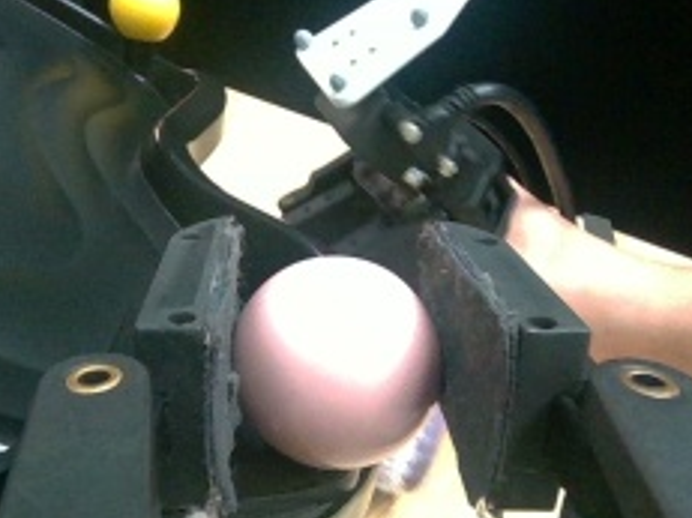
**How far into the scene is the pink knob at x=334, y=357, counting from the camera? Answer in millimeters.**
The depth is 92 mm.

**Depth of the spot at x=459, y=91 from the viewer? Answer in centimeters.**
Depth: 20.2 cm.

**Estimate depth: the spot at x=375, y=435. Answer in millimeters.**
Roughly 92 mm from the viewpoint.

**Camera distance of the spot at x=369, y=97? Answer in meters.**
Around 0.203 m.

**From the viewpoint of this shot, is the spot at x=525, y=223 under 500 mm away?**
yes

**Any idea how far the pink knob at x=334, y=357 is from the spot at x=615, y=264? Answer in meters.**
approx 0.206 m

